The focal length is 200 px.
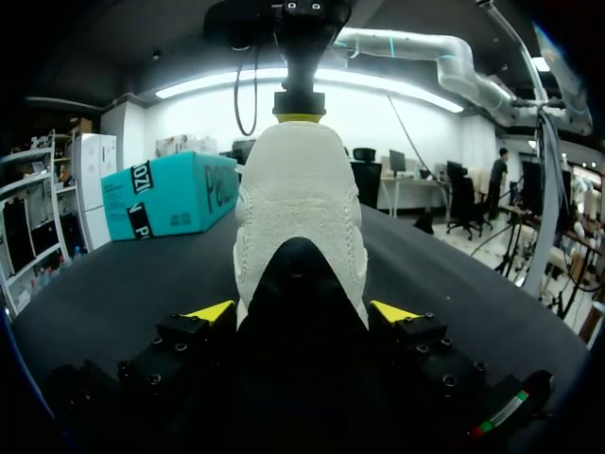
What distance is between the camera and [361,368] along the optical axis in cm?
8.5

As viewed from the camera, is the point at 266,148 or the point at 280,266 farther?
the point at 266,148

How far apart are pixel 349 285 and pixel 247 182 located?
0.078m

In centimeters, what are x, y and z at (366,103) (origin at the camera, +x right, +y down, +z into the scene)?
(114.0, -231.8, 293.7)

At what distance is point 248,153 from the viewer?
2536 millimetres

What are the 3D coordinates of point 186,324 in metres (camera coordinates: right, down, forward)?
(-0.046, 0.037, 0.063)

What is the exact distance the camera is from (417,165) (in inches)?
129.32

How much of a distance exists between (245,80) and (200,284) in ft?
11.888

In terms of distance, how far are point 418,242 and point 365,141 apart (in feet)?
11.216

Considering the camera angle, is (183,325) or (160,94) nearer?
(183,325)

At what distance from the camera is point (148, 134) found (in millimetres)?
2578

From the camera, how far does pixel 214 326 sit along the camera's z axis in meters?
0.073

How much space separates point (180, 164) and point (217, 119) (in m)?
3.212

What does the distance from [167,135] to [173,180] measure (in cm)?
359.2

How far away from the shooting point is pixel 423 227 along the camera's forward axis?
2.453 metres

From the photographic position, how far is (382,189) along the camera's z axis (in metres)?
3.162

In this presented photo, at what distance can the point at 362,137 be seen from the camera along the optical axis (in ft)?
10.223

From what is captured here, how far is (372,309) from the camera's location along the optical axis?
0.311 feet

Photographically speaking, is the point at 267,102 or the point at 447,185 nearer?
the point at 267,102

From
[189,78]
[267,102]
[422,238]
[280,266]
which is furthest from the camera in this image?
[267,102]

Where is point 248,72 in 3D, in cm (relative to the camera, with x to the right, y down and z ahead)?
(-80.9, -235.1, 216.2)

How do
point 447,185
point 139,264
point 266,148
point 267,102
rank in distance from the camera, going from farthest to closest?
point 447,185
point 267,102
point 139,264
point 266,148

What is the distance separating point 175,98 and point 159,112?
403 mm
